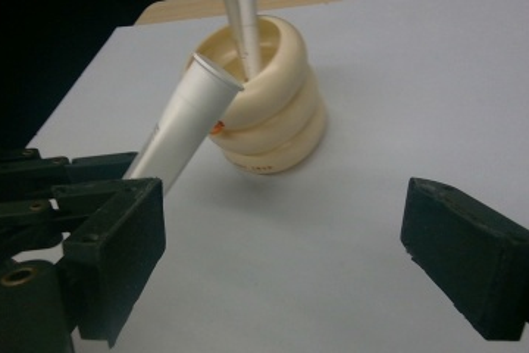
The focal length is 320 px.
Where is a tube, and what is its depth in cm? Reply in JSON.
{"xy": [185, 125], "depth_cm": 13.9}
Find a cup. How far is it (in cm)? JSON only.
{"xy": [274, 111], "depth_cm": 22.2}
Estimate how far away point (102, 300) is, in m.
0.065
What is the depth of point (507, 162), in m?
0.215
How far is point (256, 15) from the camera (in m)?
0.239
